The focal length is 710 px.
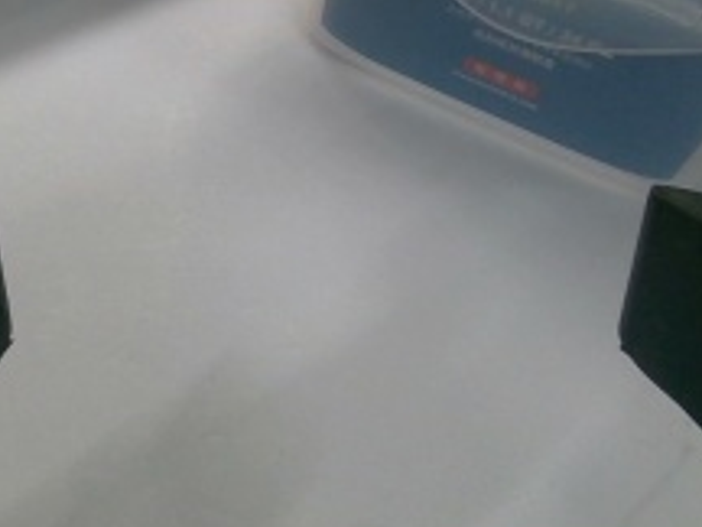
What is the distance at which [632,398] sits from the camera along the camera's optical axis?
15.9 cm

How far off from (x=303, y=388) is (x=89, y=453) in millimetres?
44

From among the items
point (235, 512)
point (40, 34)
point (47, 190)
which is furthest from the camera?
point (40, 34)

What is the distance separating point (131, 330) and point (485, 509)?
7.9cm

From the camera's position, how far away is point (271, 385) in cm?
14.5

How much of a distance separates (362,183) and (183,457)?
80 millimetres

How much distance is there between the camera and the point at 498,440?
148 mm

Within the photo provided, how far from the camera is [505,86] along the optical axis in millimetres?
182

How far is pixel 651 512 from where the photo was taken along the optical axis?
146 millimetres

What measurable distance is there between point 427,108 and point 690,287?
0.12 m

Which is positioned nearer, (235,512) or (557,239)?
(235,512)

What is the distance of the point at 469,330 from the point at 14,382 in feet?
0.32

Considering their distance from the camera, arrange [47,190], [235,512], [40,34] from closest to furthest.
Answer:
[235,512]
[47,190]
[40,34]

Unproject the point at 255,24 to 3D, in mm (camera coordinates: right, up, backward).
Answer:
(-29, 71, -204)

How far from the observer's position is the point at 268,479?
135 millimetres

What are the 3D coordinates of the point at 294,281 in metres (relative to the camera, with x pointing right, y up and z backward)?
(-0.013, -0.004, -0.159)

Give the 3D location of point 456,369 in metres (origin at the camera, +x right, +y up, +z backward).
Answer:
(0.022, -0.022, -0.155)

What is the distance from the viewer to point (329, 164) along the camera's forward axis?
7.09 inches

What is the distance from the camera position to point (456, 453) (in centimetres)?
14.5

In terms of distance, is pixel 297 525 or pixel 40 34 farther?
pixel 40 34

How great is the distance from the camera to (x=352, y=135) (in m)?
0.19

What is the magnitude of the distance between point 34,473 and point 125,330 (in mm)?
33

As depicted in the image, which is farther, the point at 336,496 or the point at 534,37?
the point at 534,37
